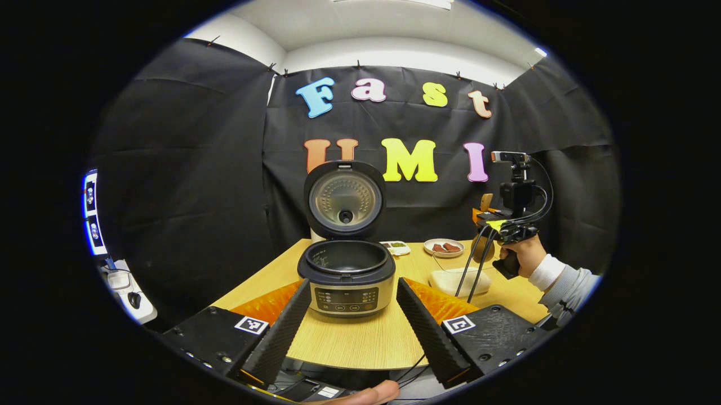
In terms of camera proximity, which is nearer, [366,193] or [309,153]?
[366,193]

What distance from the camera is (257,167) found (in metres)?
0.92

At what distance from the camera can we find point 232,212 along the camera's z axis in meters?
0.79

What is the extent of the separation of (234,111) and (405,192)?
1.16 metres

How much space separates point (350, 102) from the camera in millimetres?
975

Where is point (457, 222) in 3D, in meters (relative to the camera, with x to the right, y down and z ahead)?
(0.643, 0.133, 1.037)

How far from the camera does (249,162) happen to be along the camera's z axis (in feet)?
2.85

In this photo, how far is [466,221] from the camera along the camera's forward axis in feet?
3.40

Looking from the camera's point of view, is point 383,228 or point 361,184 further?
point 383,228

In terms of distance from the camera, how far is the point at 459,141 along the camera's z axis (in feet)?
3.23

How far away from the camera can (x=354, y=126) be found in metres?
1.01

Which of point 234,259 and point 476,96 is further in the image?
point 476,96

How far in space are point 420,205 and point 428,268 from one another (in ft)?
1.75

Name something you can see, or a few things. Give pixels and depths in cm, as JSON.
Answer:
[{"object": "rice cooker", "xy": [346, 282], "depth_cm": 30.8}, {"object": "white box", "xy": [454, 280], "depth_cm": 39.4}, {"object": "spoon", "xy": [485, 202], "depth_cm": 30.0}, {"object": "wooden table", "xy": [360, 337], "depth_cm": 27.6}, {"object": "plate", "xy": [443, 246], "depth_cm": 78.3}]

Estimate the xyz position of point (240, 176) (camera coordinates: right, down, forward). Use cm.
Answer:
(-64.8, -17.2, 82.3)

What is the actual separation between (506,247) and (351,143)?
98.0 centimetres

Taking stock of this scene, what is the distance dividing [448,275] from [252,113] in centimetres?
130.8

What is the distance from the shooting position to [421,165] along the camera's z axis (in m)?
1.03
